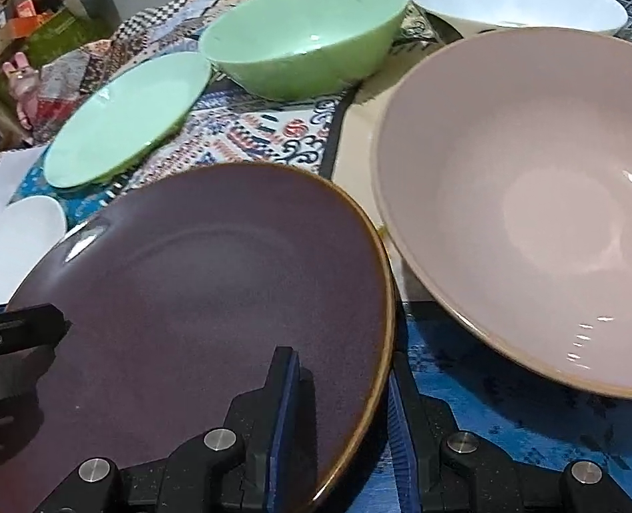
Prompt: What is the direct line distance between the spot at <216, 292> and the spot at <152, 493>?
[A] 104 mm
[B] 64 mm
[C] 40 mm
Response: A

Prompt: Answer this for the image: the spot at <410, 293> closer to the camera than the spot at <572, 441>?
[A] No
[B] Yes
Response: A

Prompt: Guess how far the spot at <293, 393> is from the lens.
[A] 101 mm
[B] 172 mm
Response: A

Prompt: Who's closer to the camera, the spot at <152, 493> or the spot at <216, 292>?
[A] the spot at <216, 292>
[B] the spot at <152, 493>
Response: B

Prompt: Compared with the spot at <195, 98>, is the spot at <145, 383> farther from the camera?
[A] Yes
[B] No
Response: B

